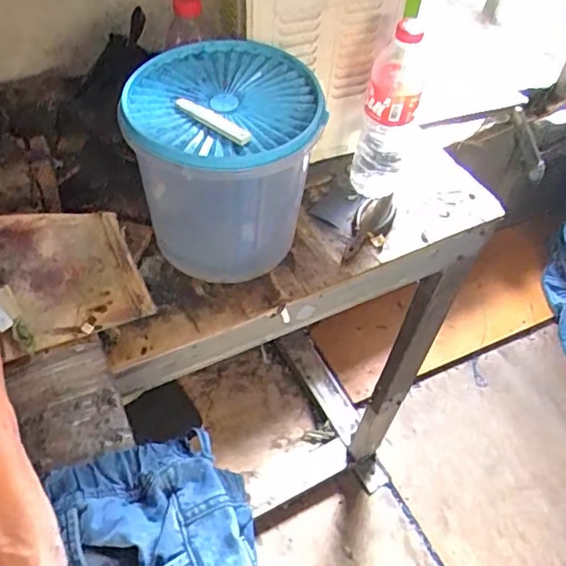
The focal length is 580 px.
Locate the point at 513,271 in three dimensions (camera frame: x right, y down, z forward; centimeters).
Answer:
(71.5, -3.4, 178.6)

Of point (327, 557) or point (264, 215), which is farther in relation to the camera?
point (327, 557)

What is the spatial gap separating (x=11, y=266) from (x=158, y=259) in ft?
0.498

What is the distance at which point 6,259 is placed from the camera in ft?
1.864

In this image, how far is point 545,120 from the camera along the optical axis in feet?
5.848

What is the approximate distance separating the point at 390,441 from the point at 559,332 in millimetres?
659

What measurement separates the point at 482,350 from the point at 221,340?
3.860 ft

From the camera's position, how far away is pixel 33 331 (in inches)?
20.84

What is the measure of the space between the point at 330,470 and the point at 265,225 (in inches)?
34.18

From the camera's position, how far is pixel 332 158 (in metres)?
0.796

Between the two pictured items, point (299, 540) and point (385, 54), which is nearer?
point (385, 54)

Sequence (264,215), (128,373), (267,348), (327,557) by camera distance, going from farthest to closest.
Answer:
1. (267,348)
2. (327,557)
3. (264,215)
4. (128,373)

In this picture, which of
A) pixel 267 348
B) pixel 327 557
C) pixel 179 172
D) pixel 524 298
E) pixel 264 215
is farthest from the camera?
pixel 524 298

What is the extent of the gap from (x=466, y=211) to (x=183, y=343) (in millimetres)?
425

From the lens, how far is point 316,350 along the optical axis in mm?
1450

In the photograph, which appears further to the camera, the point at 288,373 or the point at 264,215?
the point at 288,373

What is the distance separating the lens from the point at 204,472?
1.516 feet

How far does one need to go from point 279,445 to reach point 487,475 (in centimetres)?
51.6

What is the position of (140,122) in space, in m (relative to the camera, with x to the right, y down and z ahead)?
(-0.130, -0.146, 0.527)

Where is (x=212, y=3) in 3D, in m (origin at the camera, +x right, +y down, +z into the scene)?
(-0.082, -0.326, 0.673)

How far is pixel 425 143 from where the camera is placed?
720mm

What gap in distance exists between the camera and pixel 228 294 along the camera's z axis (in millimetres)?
647

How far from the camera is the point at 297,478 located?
1366mm
